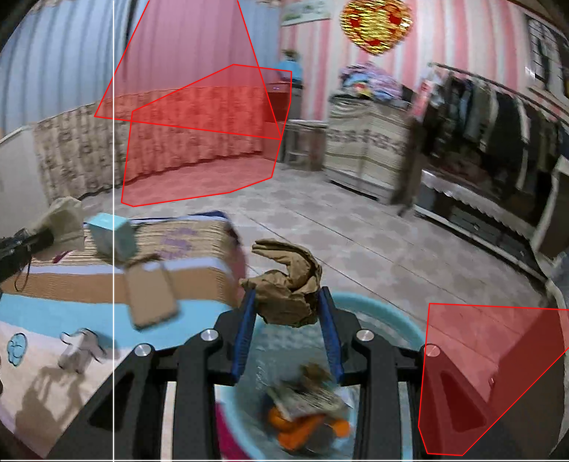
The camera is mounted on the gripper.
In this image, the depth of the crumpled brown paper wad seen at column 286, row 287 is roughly 11.2cm.
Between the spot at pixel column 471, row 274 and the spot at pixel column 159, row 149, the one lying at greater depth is the spot at pixel column 159, row 149.
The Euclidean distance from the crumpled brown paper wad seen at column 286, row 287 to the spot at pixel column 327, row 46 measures 294.0cm.
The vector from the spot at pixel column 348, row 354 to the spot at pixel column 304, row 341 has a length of 29.4cm.
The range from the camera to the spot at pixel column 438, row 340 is 72.1cm.
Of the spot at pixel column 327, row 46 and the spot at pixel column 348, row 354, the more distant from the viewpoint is the spot at pixel column 327, row 46.
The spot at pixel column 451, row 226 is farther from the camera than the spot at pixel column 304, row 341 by 118.2cm.
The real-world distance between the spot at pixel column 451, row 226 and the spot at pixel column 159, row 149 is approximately 294.5cm.
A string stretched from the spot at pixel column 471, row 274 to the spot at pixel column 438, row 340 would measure 68.8cm.
